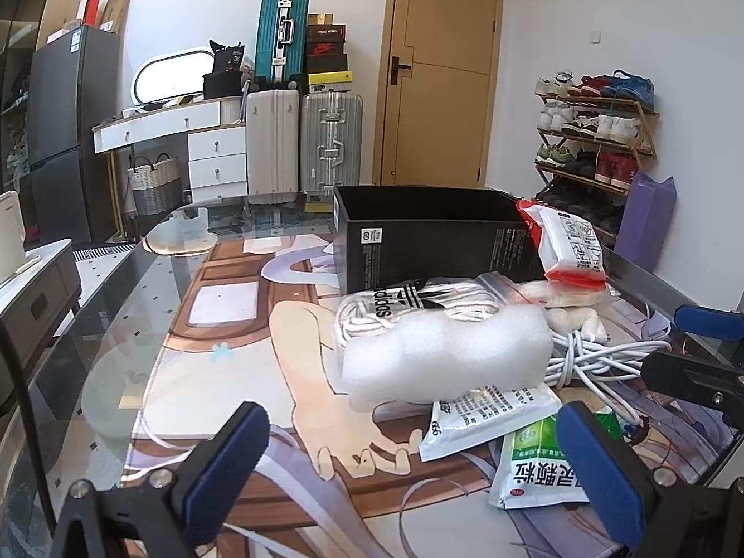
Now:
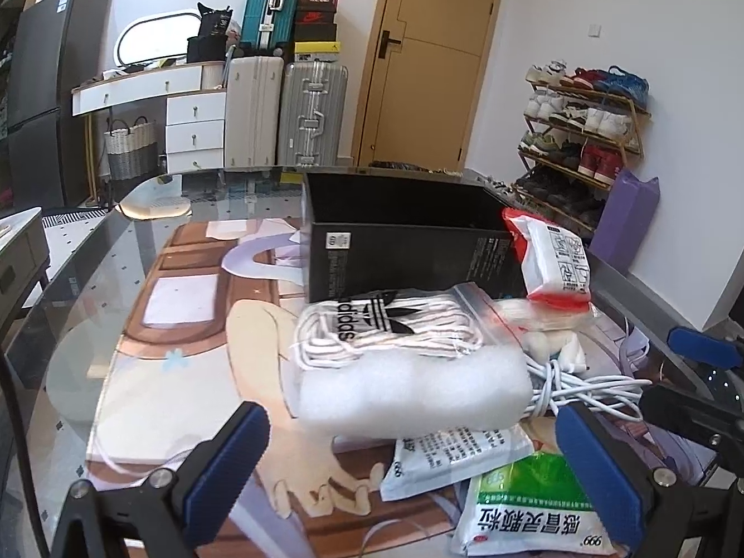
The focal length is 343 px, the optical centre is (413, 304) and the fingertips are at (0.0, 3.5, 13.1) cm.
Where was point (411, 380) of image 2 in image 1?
[442, 335]
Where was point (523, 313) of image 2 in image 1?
[543, 291]
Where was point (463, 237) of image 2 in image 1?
[483, 229]
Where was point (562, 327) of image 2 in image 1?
[581, 304]
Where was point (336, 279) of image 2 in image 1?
[371, 272]
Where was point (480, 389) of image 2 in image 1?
[506, 342]
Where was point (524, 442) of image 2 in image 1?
[552, 399]
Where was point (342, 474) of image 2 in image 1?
[382, 439]
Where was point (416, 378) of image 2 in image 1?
[446, 334]
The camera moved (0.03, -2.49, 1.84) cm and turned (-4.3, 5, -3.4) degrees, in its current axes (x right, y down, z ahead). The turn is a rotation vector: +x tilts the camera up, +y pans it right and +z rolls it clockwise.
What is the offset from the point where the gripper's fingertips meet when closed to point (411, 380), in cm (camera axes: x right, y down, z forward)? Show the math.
In image 1: (442, 335)
Lens distortion: small
Corrected for the turn = (442, 335) rotated by (4.3, -5, 3.4) degrees = (411, 310)
Disparity in y = 310 - 380 = -70 px
Pixels from centre = 310 - 304 = 6 px
Depth = (focal length · move down - pixels from centre · move ahead) / disparity = (343 · (-2.49) - 6 · 1.84) / (-70) = (-854.07 - 11.04) / (-70) = -865.11 / (-70) = 12.4 cm
Right of the camera = (x - centre x) · depth / focal length = (411 - 413) · 12.4 / 343 = -0.1 cm
Down from the camera = (y - centre y) · depth / focal length = (380 - 304) · 12.4 / 343 = 2.7 cm
From the fingertips = (right, down, depth) - fingertips = (-0.1, 2.7, 12.4) - (0.0, 3.5, 13.1) = (-0.1, -0.8, -0.7) cm
Would the fingertips close on that exact spot? yes
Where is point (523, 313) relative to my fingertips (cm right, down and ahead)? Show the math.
In image 1: (543, 291)
Lens distortion: small
Corrected for the turn = (543, 291) rotated by (4.3, -5, 3.4) degrees = (512, 273)
Disparity in y = 273 - 313 = -40 px
Pixels from centre = 273 - 304 = -31 px
Depth = (focal length · move down - pixels from centre · move ahead) / disparity = (343 · (-2.49) - (-31) · 1.84) / (-40) = (-854.07 - (-57.04)) / (-40) = -797.03 / (-40) = 19.9 cm
Right of the camera ≈ 6.6 cm
Down from the camera ≈ 0.6 cm
From the fingertips = (right, down, depth) - fingertips = (6.6, 0.6, 19.9) - (0.0, 3.5, 13.1) = (6.6, -2.9, 6.8) cm
Would the fingertips close on that exact spot? no
